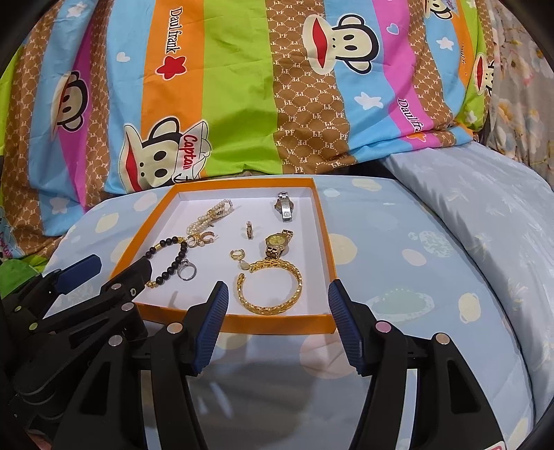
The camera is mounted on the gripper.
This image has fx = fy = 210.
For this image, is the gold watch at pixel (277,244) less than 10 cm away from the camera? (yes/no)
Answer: no
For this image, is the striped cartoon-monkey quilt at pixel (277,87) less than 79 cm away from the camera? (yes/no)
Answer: yes
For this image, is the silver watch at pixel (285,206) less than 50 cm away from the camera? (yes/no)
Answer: yes
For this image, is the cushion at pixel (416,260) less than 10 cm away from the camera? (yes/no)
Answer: no
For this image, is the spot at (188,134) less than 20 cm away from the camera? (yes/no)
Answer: no
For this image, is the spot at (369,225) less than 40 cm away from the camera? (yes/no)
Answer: yes
